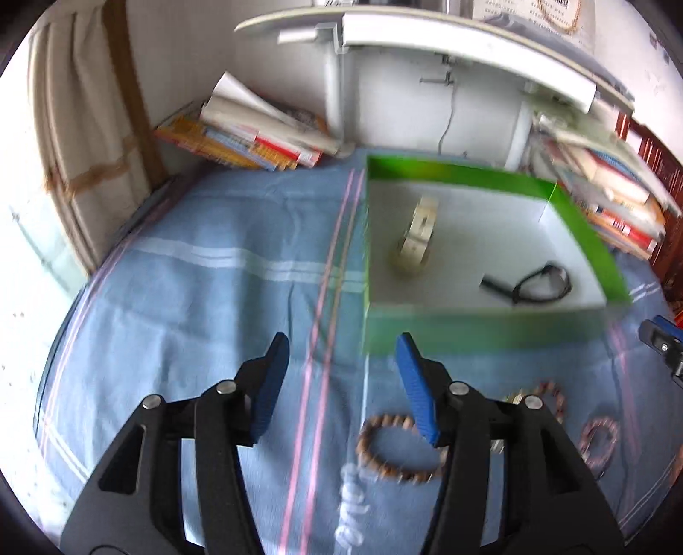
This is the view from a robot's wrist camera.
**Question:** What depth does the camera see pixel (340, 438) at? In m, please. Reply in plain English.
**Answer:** From the viewpoint of this photo, pixel (340, 438) is 0.161 m away.

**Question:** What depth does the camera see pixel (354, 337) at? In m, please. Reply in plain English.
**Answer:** From the viewpoint of this photo, pixel (354, 337) is 0.216 m away.

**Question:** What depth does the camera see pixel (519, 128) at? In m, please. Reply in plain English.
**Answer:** From the viewpoint of this photo, pixel (519, 128) is 0.341 m away.

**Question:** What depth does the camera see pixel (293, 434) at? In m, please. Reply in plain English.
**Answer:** From the viewpoint of this photo, pixel (293, 434) is 0.162 m away.

